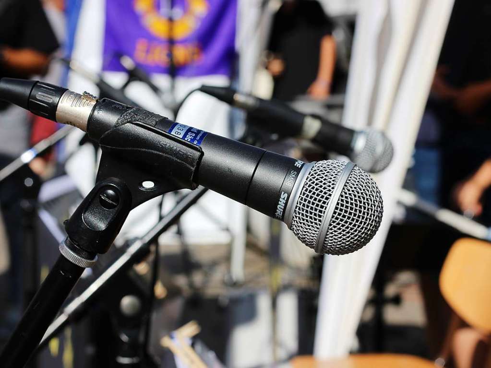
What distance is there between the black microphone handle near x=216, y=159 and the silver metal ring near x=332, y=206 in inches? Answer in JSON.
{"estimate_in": 2.7}

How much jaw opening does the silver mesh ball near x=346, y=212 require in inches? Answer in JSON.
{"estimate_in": 1.9}

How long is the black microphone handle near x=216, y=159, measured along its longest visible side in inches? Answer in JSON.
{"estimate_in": 4.5}

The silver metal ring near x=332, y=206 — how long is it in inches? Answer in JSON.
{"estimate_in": 2.0}

